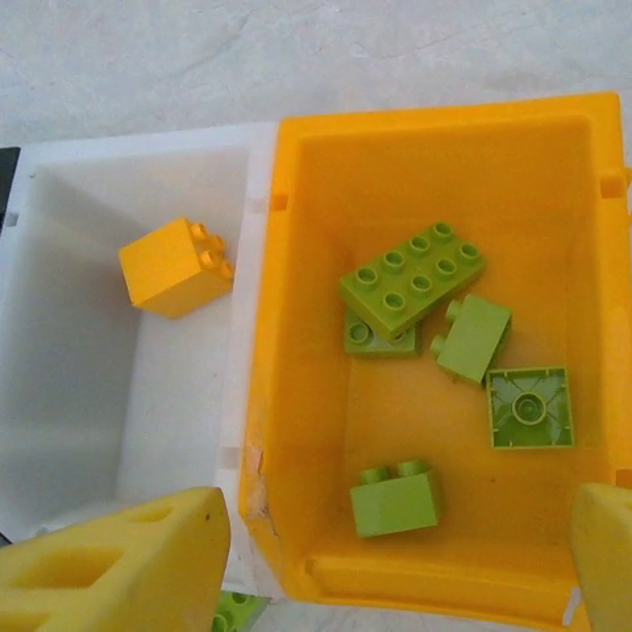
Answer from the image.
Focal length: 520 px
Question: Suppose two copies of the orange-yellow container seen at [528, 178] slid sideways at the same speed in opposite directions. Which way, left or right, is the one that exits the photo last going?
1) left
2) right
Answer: 1)

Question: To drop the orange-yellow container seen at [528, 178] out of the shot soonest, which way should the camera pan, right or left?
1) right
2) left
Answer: 2)

